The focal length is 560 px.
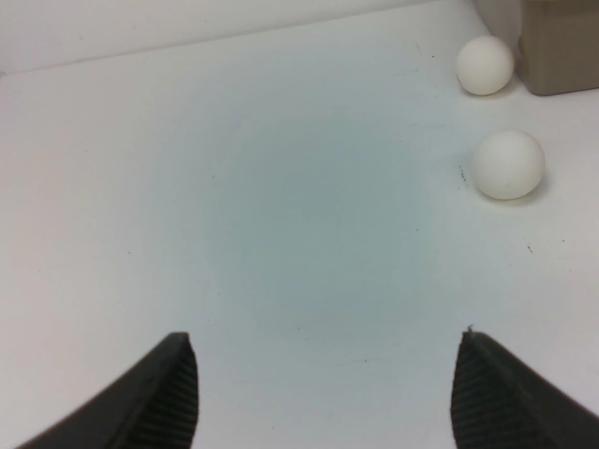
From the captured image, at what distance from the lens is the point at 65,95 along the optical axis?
53.8 centimetres

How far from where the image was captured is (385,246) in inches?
12.61

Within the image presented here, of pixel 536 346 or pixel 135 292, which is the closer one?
pixel 536 346

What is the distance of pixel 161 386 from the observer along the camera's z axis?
9.5 centimetres

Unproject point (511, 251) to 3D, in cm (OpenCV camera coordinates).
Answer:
(11.3, 1.4, 29.8)

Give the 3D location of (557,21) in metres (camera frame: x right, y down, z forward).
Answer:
(0.160, -0.126, 0.348)

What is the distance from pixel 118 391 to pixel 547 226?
0.272 m

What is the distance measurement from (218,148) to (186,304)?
0.495ft

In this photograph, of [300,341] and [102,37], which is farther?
[102,37]

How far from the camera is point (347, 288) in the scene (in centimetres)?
30.3

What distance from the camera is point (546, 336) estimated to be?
0.845 feet

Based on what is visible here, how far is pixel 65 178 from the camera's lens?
434 mm

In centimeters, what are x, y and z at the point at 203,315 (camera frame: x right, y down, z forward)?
(-5.2, 5.0, 30.7)

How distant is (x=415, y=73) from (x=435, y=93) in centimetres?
3.6

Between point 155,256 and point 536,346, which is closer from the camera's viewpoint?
point 536,346

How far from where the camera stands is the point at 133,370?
9.8 centimetres

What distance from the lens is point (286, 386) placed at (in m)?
0.266

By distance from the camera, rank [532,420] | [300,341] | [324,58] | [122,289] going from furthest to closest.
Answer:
[324,58], [122,289], [300,341], [532,420]

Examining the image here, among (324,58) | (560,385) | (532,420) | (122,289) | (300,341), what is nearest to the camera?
(532,420)

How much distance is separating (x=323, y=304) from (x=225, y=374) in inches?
2.42

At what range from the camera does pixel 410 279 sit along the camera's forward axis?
0.299 meters

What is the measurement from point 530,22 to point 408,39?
0.516 feet

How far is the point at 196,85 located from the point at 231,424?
338 millimetres
